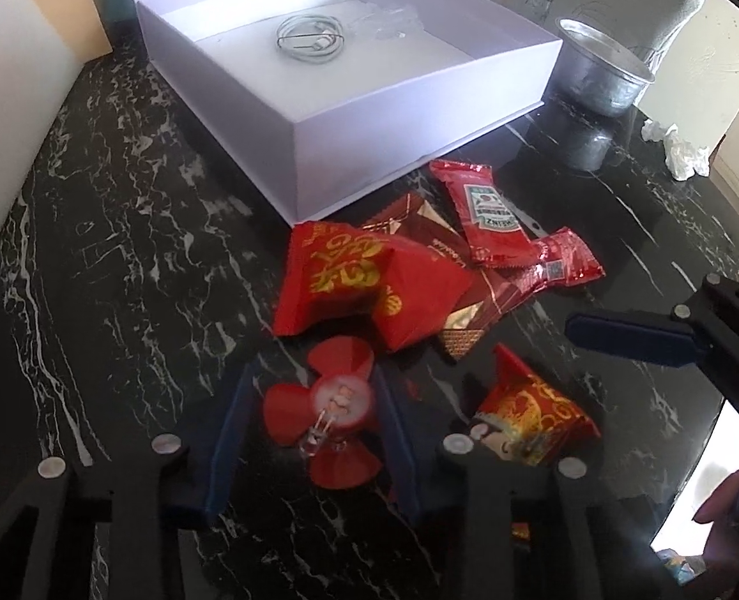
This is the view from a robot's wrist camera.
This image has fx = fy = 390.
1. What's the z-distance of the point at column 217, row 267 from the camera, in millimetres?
160 mm
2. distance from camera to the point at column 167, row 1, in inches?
8.0 in
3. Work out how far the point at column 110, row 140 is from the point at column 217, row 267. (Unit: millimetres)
131 mm
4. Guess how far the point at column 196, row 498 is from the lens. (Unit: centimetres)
6.3 cm
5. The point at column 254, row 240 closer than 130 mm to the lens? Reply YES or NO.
NO
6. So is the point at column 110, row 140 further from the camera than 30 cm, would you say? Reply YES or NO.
NO
